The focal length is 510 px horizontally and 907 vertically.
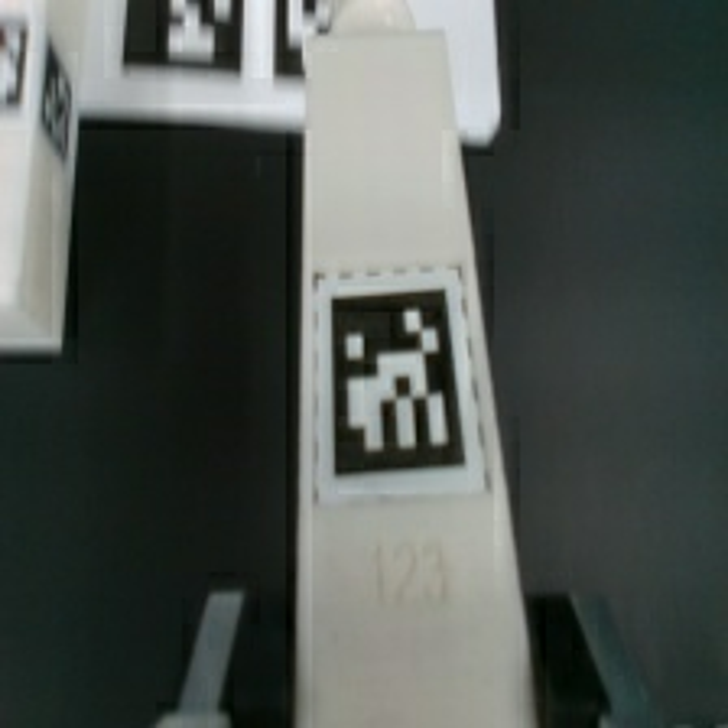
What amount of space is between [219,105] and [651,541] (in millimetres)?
200

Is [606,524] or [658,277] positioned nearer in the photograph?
[606,524]

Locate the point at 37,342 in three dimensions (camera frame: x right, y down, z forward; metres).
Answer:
(-0.119, -0.003, 0.185)

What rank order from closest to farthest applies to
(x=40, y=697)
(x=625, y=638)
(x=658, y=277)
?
(x=40, y=697)
(x=625, y=638)
(x=658, y=277)

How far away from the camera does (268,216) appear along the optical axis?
208mm

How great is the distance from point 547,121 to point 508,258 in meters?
0.043

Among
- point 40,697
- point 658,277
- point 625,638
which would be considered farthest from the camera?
point 658,277

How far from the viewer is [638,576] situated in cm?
20.1

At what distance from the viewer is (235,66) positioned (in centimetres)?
21.5

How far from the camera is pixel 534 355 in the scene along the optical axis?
0.693 ft

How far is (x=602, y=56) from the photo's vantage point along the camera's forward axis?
238 mm

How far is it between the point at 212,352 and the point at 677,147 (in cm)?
21.1

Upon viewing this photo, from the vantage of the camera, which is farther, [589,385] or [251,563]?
[589,385]

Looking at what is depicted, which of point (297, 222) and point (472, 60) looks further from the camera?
point (472, 60)

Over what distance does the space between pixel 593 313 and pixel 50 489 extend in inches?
8.44

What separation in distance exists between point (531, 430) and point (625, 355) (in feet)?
0.153

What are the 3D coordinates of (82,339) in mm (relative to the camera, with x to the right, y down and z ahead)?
(-107, -4, 193)

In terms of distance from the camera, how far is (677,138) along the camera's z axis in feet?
0.773

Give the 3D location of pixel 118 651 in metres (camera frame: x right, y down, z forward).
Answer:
(-0.087, 0.057, 0.178)

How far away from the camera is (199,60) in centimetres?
21.3

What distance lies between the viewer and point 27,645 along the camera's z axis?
176mm

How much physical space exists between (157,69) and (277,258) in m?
0.067

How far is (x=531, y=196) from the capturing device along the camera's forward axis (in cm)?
22.3
